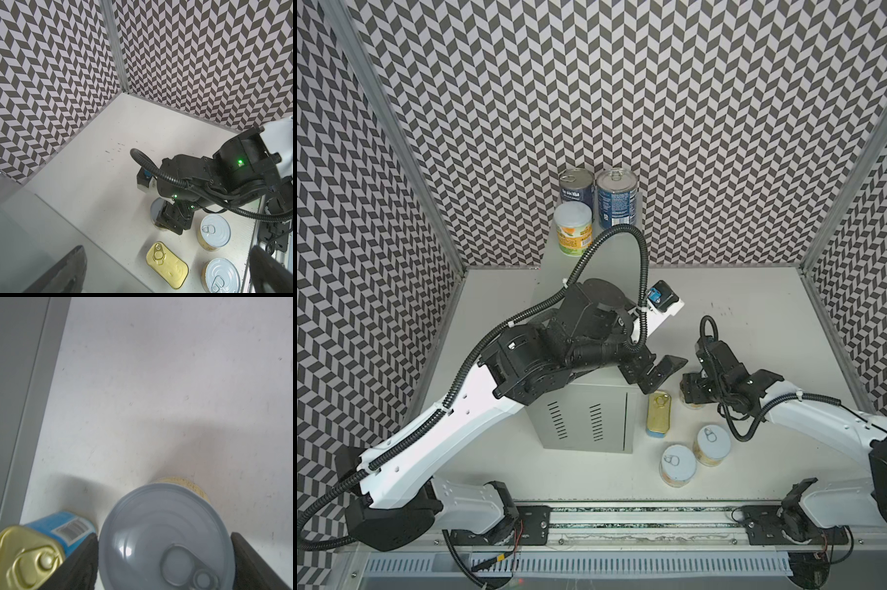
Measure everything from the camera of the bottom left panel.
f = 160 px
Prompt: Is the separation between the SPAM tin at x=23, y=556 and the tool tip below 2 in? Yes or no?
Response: no

